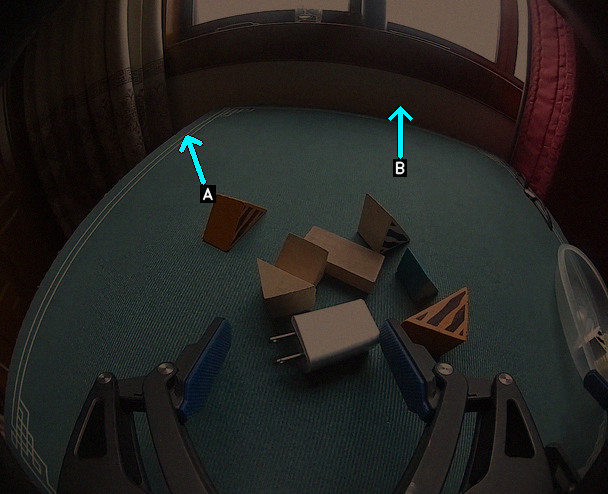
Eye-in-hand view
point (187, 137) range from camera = 34.6 centimetres
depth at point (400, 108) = 47.2 centimetres
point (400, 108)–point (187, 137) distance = 50.0 centimetres
